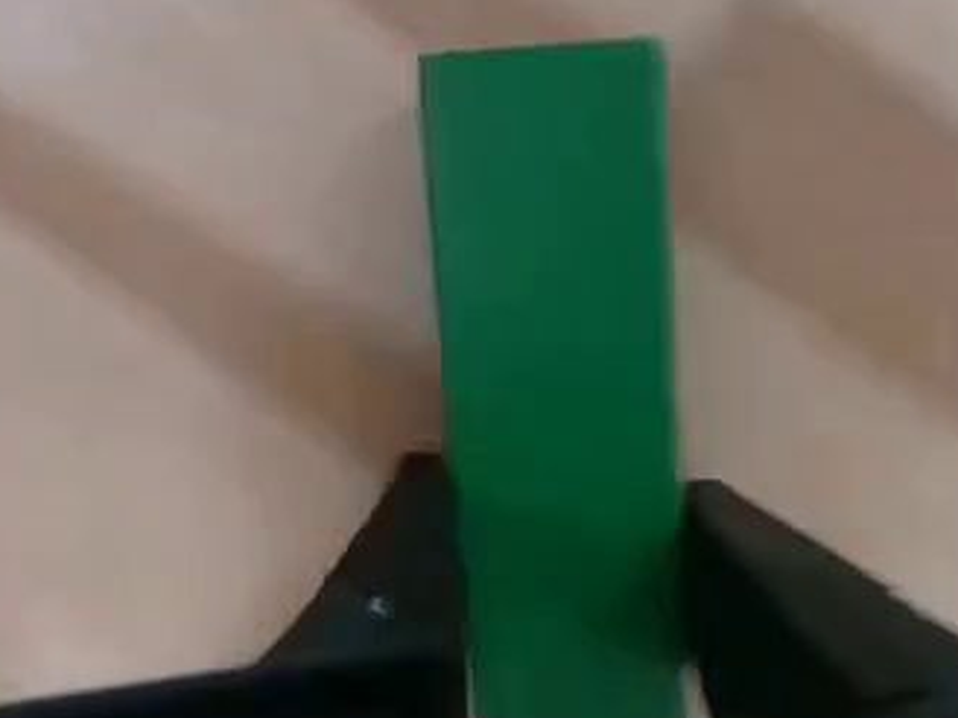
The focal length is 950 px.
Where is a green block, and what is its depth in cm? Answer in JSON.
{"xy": [544, 115], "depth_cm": 8.5}
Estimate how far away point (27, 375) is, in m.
0.11
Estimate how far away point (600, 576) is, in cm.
9.5
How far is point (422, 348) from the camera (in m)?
0.11
